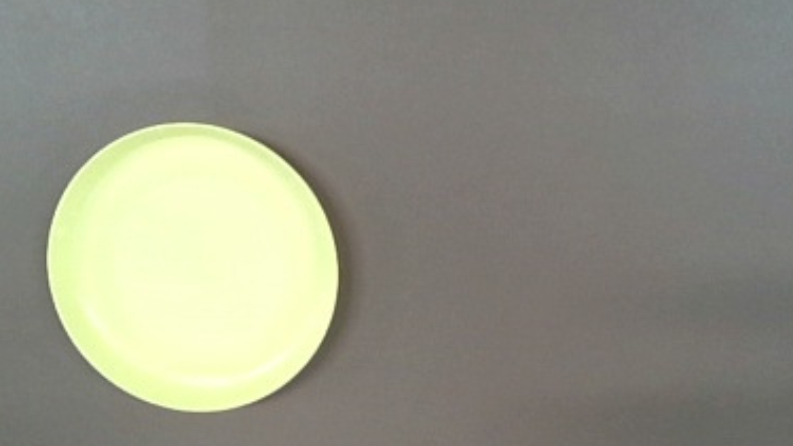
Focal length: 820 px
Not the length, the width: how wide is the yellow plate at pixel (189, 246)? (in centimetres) Just about 18.6 centimetres.
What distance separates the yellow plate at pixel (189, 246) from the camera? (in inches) Roughly 20.7 inches from the viewpoint.
